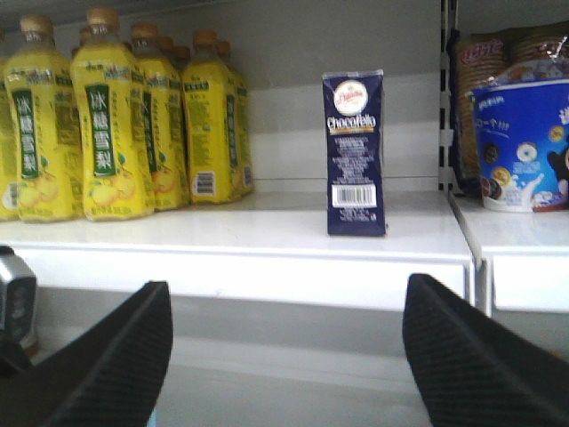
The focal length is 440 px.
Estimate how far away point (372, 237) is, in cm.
32.5
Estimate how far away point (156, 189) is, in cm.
48.3
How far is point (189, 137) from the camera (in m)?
0.54
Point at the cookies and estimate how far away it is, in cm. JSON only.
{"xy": [356, 151], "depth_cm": 30.8}
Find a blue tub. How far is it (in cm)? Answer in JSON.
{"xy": [524, 147], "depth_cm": 35.7}
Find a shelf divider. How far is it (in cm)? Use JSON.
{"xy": [444, 116], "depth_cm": 56.9}
